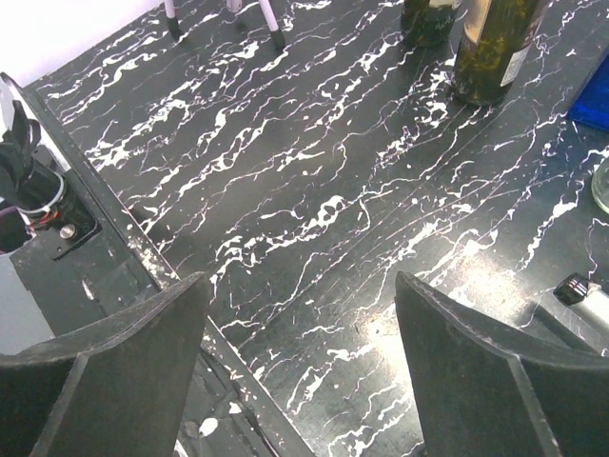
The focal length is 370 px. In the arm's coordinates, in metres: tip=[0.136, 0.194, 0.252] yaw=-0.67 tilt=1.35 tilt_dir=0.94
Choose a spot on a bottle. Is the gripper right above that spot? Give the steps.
Bottle: pixel (501, 28)
Where the gripper would land: (340, 366)
Gap right in the picture ≈ 0.184 m
Gap up in the picture ≈ 0.306 m
Picture right, in the arm's axes = (cos(yaw), sin(yaw)) = (cos(-0.67), sin(-0.67)) = (0.784, -0.621)
Picture up, in the arm's axes = (-sin(yaw), cos(yaw)) = (0.621, 0.784)
Move = gap right × picture right + gap up × picture up = 0.184 × (0.784, -0.621) + 0.306 × (0.621, 0.784) = (0.334, 0.126) m
Target = tip + move = (0.136, 0.194) + (0.334, 0.126) = (0.470, 0.320) m
Distance to move = √(0.334² + 0.126²) = 0.357 m
Lined up (within 0.02 m)? 0.357 ≥ 0.02, so no
